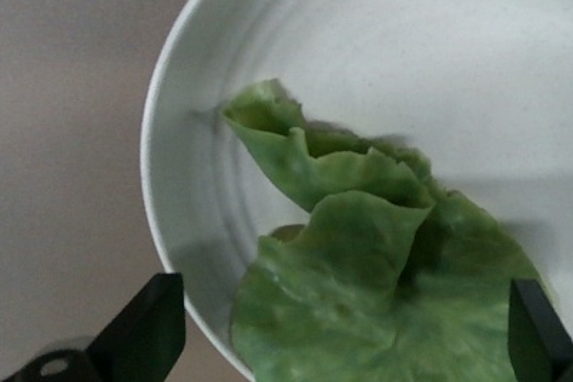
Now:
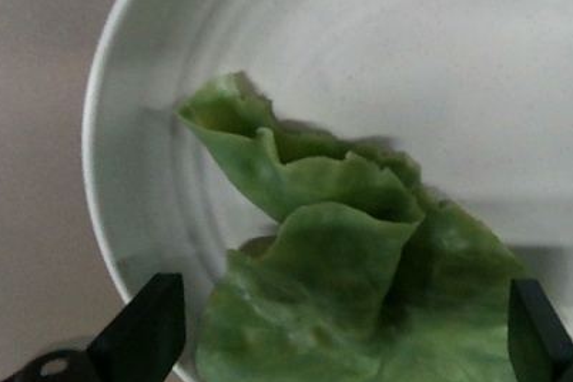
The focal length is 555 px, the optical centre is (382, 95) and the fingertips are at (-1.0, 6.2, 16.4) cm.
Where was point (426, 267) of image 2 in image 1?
[436, 248]
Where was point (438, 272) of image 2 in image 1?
[446, 254]
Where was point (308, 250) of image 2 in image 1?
[334, 233]
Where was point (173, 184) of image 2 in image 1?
[213, 178]
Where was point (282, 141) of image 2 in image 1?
[311, 139]
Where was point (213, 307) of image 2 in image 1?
[245, 288]
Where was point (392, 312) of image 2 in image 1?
[405, 291]
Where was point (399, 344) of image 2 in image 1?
[412, 319]
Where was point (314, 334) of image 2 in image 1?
[336, 310]
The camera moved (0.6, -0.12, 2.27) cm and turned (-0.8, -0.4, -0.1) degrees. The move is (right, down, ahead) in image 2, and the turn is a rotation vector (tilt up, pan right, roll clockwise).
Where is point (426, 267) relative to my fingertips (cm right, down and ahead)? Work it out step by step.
Match in image 1: (436, 248)
Lens distortion: small
With the camera's turn undone = (436, 248) rotated by (0.8, 0.4, 0.1) degrees = (439, 240)
Parallax in y = 240 − 267 = -27 px
Pixels from centre = 240 − 95 = 145 px
Depth = (focal length × move down − pixels from centre × move ahead) / parallax = (555 × (-0.12) − 145 × 2.27) / (-27) = (-66.6 − 329.15) / (-27) = -395.75 / (-27) = 14.7 cm
Right of the camera = (x − centre x) × depth / focal length = (426 − 382) × 14.7 / 555 = 1.2 cm
Down from the camera = (y − centre y) × depth / focal length = (267 − 95) × 14.7 / 555 = 4.6 cm
Offset = (right, down, depth) − fingertips = (1.2, 4.6, 14.7) − (-1.0, 6.2, 16.4) = (2.2, -1.6, -1.7) cm
Between the fingers? maybe
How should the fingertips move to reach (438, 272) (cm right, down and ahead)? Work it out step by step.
Match in image 1: (446, 254)
Lens distortion: small
With the camera's turn undone = (446, 254) rotated by (0.8, 0.4, 0.1) degrees = (449, 246)
Parallax in y = 246 − 272 = -26 px
Pixels from centre = 246 − 95 = 151 px
Depth = (focal length × move down − pixels from centre × move ahead) / parallax = (555 × (-0.12) − 151 × 2.27) / (-26) = (-66.6 − 342.77) / (-26) = -409.37 / (-26) = 15.7 cm
Right of the camera = (x − centre x) × depth / focal length = (438 − 382) × 15.7 / 555 = 1.6 cm
Down from the camera = (y − centre y) × depth / focal length = (272 − 95) × 15.7 / 555 = 5.0 cm
Offset = (right, down, depth) − fingertips = (1.6, 5.0, 15.7) − (-1.0, 6.2, 16.4) = (2.6, -1.2, -0.7) cm
Between the fingers? maybe
